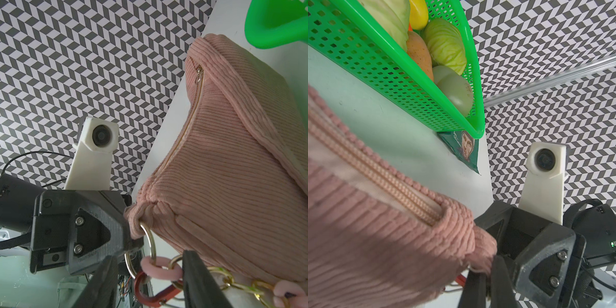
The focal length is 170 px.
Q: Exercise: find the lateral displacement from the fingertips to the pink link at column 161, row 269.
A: Right by 0.8 cm.
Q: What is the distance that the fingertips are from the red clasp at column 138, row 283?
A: 2.4 cm.
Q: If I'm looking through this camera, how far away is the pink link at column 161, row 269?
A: 8.1 cm.
